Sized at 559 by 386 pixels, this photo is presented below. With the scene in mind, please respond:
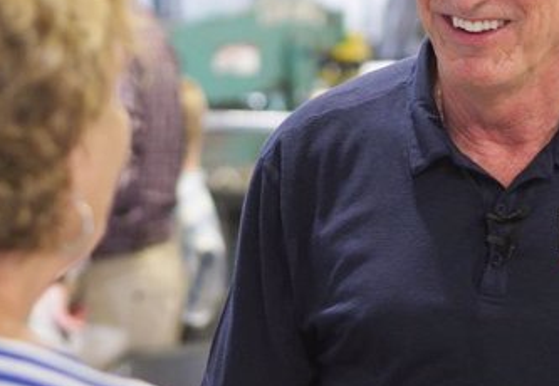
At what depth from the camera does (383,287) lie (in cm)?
163

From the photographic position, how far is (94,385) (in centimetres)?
94

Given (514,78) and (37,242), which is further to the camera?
(514,78)

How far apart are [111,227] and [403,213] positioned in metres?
2.33

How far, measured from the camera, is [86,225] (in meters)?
0.99

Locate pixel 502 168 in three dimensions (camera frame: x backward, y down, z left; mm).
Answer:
(-1686, -29, -269)

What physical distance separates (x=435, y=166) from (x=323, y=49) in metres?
4.63

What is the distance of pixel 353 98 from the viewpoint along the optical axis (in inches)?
70.3

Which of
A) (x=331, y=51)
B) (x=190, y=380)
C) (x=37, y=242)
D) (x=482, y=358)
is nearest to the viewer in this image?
(x=37, y=242)

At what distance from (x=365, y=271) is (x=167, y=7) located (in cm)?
683

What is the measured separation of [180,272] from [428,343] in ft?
8.42

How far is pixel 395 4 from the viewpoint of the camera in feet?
17.9

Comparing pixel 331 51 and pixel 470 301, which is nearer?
pixel 470 301

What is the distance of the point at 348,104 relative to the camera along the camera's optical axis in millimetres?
1772

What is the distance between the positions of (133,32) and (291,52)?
516 cm

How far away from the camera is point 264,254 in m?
1.74

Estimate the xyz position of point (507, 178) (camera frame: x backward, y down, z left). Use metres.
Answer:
(-1.67, -0.02, -0.27)

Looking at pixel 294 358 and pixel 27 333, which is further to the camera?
pixel 294 358

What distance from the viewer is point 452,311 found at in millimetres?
1605

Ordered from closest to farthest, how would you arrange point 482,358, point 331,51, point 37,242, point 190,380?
point 37,242
point 482,358
point 190,380
point 331,51

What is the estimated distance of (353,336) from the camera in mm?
1653

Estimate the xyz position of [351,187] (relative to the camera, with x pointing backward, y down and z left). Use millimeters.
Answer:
(-1703, -7, -88)

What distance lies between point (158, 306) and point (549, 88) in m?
2.44
